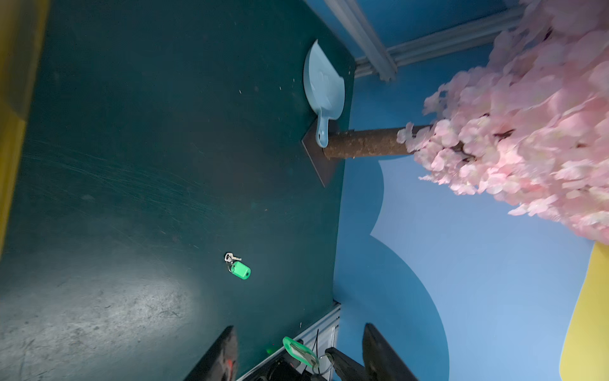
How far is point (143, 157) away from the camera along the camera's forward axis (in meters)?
0.256

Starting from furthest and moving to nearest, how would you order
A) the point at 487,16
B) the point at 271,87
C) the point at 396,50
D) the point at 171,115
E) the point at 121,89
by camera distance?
the point at 396,50 > the point at 487,16 > the point at 271,87 > the point at 171,115 > the point at 121,89

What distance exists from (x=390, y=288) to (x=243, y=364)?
0.448m

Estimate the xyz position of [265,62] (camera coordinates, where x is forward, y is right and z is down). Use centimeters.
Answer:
(36.6, -6.1, -22.8)

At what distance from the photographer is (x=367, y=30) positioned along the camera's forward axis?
18.75 inches

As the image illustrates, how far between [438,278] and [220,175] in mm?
596

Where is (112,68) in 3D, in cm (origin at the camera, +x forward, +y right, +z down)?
(22.4, -19.9, -13.4)

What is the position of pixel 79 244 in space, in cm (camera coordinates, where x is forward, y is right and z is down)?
(22.5, -23.5, 3.9)

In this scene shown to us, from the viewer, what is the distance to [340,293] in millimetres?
739

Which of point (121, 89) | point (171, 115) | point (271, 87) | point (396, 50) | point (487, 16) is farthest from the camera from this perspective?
point (396, 50)

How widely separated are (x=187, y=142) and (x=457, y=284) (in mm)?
674

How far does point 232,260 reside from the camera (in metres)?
0.372

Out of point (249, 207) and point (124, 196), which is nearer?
point (124, 196)

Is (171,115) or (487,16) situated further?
(487,16)

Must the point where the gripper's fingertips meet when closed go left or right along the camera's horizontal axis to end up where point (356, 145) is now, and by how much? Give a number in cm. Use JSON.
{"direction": "right", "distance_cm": 12.8}

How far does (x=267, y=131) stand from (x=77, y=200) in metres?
0.272

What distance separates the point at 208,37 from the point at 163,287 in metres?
0.330

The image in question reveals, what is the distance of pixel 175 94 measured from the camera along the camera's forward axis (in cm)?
27.2

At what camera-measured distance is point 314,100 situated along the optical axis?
17.97 inches

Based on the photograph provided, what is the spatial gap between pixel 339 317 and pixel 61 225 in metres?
0.745

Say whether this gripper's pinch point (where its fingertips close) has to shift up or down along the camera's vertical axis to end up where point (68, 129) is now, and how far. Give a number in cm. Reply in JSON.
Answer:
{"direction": "up", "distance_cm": 12.0}

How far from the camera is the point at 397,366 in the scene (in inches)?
2.67

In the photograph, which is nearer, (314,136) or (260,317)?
(260,317)

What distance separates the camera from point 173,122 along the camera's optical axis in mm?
274

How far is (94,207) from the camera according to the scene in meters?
0.230

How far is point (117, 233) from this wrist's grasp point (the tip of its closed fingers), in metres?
0.264

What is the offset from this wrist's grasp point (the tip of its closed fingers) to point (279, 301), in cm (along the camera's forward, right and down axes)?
(39.9, -4.8, 16.1)
